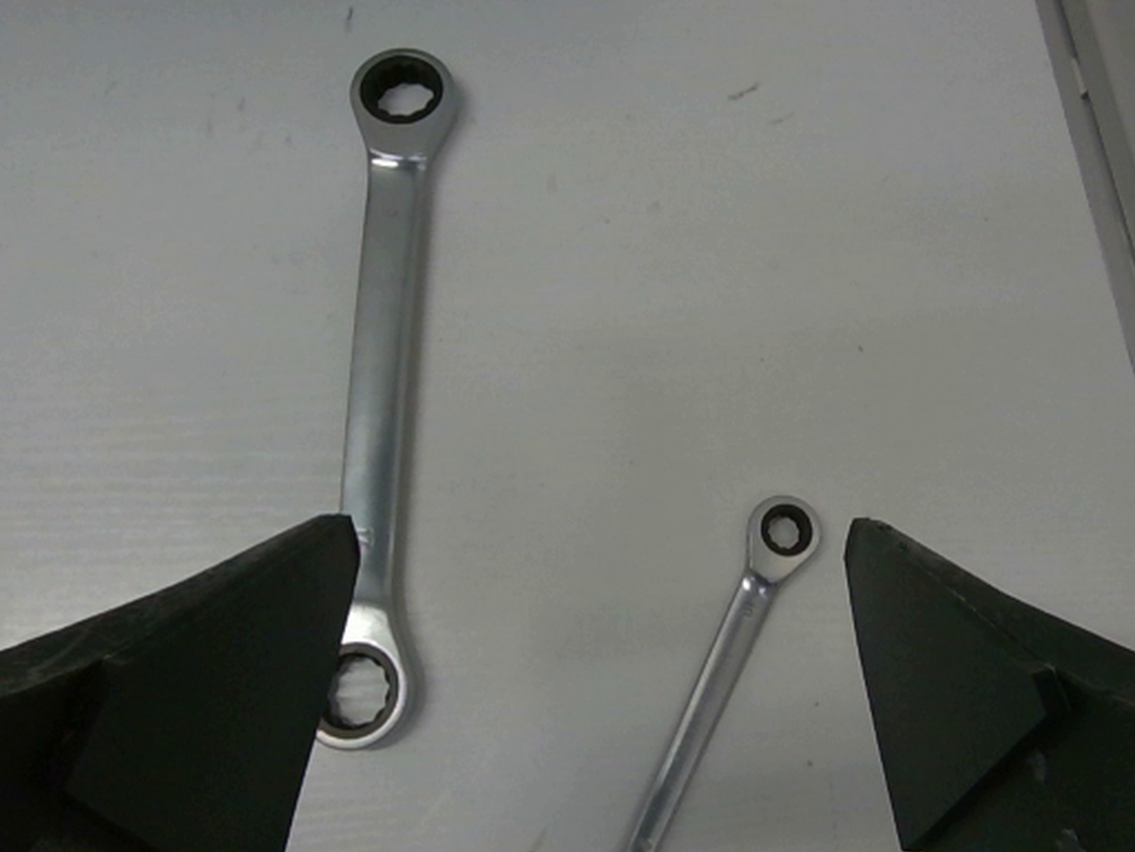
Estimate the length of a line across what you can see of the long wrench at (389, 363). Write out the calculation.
Real size ≈ 23.0 cm
Endpoints: (370, 744), (406, 50)
Apparent size = √((406 - 370)² + (744 - 50)²) = 695 px
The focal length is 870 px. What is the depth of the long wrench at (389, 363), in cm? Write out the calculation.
Distance = focal length · real size / apparent size = 870 · 23.0 / 695 = 28.8 cm
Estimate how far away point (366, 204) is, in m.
0.292
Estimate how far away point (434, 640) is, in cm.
25.7
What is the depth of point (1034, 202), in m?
0.316
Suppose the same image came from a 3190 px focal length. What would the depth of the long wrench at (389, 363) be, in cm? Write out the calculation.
Distance = focal length · real size / apparent size = 3190 · 23.0 / 695 = 105.6 cm
